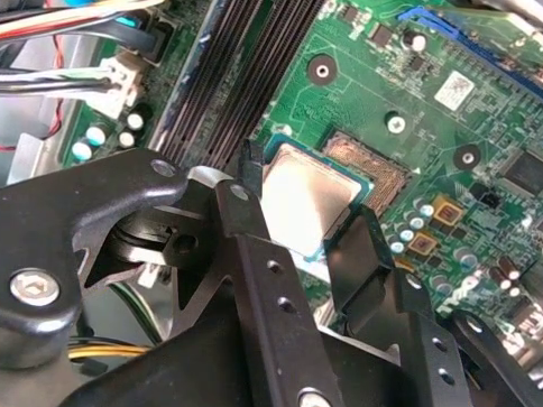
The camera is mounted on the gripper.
The difference in camera distance, the spot at pixel x=526, y=230 minus the spot at pixel x=305, y=80, is 2.9 cm.
A straight line from the spot at pixel x=422, y=246 to the spot at pixel x=452, y=28 would be 9.8 cm long.
The actual distance between the spot at pixel x=358, y=322 and the spot at pixel x=401, y=147 is close to 9.5 cm.
